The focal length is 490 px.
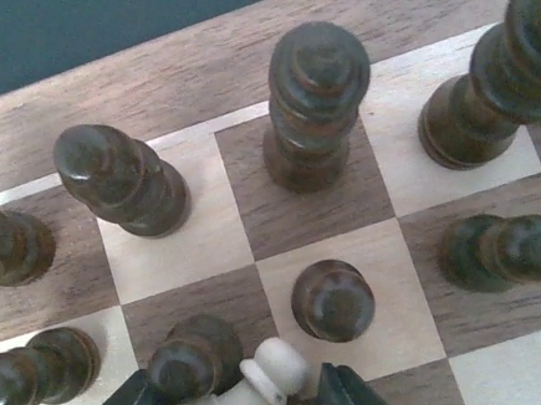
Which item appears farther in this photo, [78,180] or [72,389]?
[72,389]

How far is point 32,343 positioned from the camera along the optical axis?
0.092 metres

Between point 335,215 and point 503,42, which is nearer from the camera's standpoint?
point 503,42

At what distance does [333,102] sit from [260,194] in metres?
0.046

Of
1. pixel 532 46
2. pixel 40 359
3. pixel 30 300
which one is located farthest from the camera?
pixel 30 300

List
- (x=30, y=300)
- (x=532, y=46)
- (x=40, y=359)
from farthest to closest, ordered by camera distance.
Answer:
(x=30, y=300) → (x=40, y=359) → (x=532, y=46)

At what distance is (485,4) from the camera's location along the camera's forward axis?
0.109 metres

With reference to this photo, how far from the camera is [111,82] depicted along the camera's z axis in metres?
0.109

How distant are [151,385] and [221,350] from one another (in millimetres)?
15

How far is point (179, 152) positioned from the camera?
0.106 meters

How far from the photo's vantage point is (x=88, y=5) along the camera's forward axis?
5.44 inches

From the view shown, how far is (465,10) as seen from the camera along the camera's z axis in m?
0.109

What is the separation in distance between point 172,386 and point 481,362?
6.1 centimetres

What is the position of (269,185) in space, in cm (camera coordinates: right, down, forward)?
(0.0, -0.3, 10.4)

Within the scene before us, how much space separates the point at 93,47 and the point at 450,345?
11.9cm

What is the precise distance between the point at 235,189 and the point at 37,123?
0.048 meters

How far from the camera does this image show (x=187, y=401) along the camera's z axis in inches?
3.05

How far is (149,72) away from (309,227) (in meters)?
0.050

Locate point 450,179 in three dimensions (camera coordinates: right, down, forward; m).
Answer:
(0.037, -0.005, 0.103)

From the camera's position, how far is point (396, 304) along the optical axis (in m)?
0.100

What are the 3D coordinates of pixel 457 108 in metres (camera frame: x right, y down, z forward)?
(0.033, -0.016, 0.089)

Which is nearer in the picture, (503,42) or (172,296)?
(503,42)

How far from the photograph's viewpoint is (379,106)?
10.6 cm
